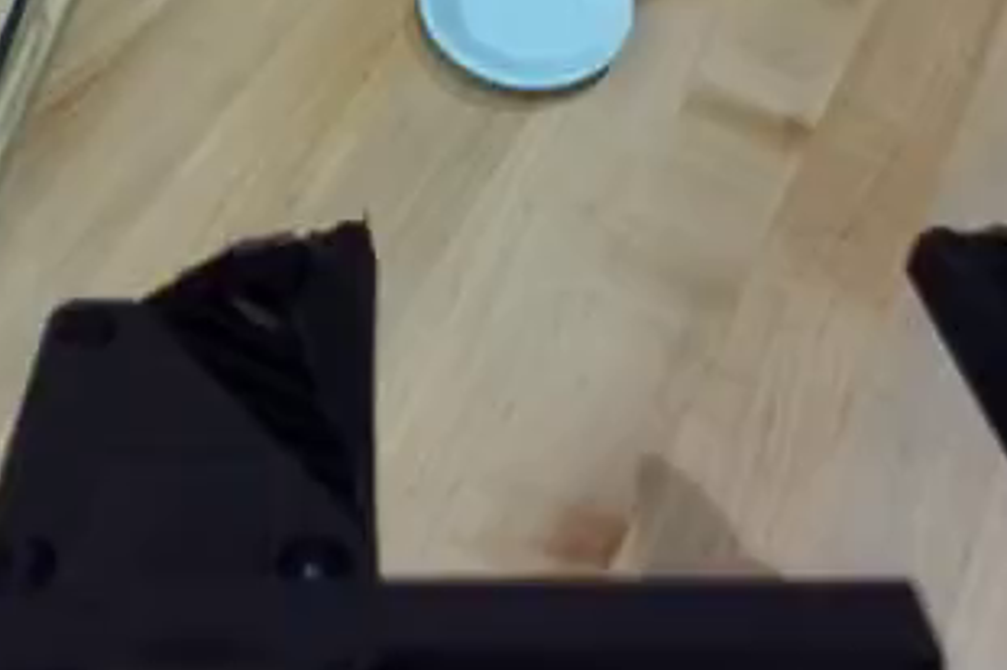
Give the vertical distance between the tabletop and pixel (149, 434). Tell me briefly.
Measured up from the tabletop, pixel (149, 434) is at 25.2 centimeters.
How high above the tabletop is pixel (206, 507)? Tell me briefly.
Relative to the tabletop, the height of pixel (206, 507) is 25.7 centimeters.
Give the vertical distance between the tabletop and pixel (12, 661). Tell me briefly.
Measured up from the tabletop, pixel (12, 661) is at 26.1 centimeters.
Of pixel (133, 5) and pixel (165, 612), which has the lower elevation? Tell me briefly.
The one that's lower is pixel (133, 5).
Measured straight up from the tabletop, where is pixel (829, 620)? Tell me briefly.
Relative to the tabletop, the height of pixel (829, 620) is 27.4 centimeters.
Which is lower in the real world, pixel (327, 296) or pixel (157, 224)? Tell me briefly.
The one that's lower is pixel (157, 224).
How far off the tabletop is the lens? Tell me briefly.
The lens's height over the tabletop is 34.9 centimeters.
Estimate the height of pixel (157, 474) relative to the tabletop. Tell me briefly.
Measured up from the tabletop, pixel (157, 474) is at 25.5 centimeters.
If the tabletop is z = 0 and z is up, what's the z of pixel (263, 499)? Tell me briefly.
Measured up from the tabletop, pixel (263, 499) is at 25.7 centimeters.
